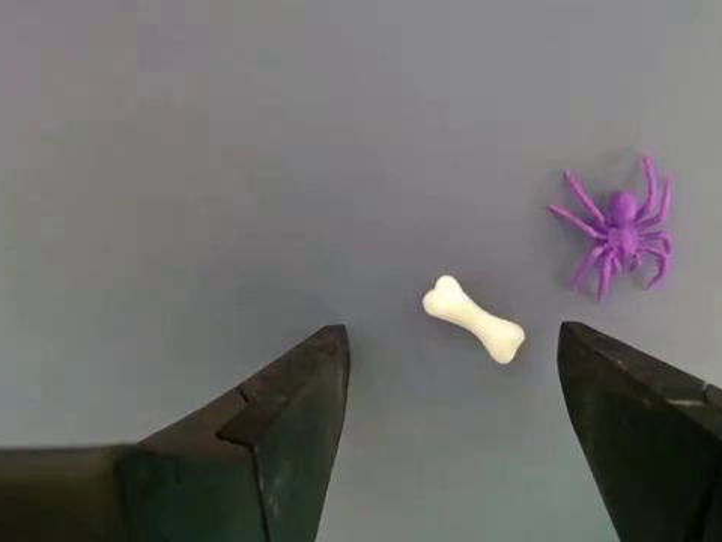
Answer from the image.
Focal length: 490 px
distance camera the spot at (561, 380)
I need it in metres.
0.091 metres
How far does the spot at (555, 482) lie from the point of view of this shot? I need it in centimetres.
11.9 centimetres
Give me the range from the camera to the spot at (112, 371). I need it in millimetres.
105 millimetres
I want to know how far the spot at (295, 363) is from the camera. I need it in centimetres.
8.5 centimetres
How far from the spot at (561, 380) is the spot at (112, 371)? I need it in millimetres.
91 millimetres
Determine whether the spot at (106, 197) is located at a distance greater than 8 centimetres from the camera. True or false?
True
